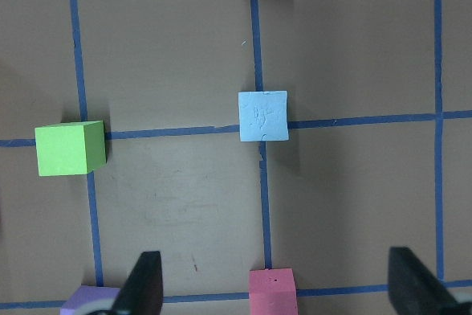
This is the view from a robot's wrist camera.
fingertips to the block @ <69, 148> under 53 centimetres? Yes or no?
yes
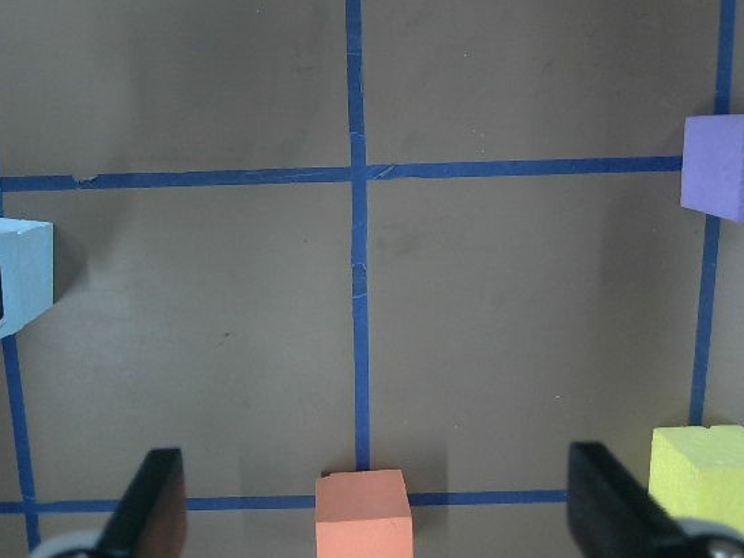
fingertips to the block @ <363, 509> under 50 centimetres? Yes or no?
yes
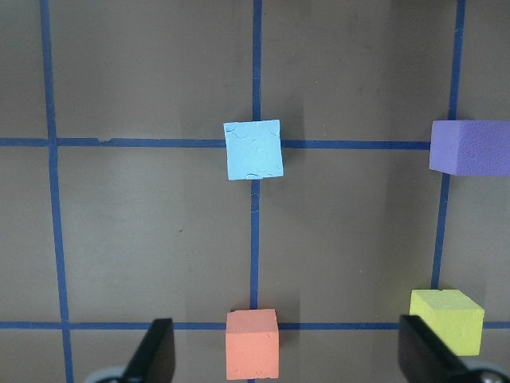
fingertips to the block @ <252, 342> under 60 centimetres? Yes or no?
yes
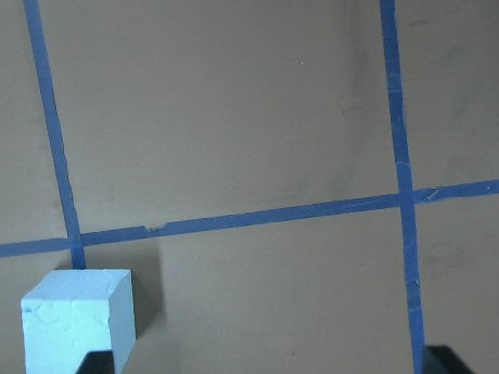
fingertips to the block @ <77, 313> under 42 centimetres? Yes or no?
yes
